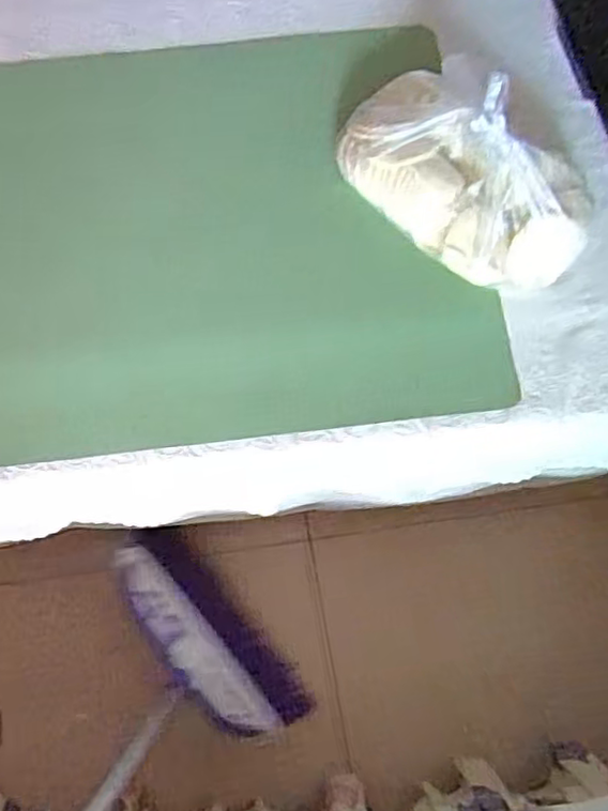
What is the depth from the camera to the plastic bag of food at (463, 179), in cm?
60.1
